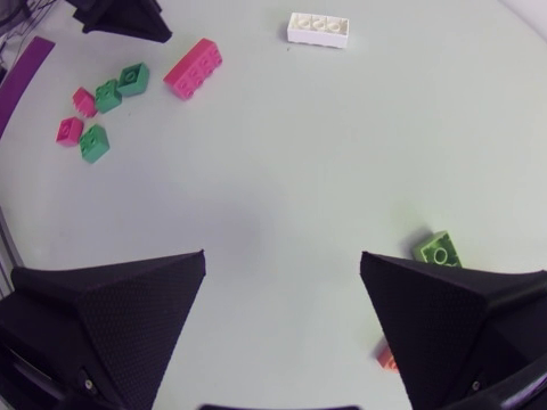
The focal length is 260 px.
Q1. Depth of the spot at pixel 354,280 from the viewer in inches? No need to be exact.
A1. 8 in

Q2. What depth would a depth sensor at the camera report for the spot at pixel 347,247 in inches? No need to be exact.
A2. 8 in

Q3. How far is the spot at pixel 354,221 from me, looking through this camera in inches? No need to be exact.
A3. 8 in

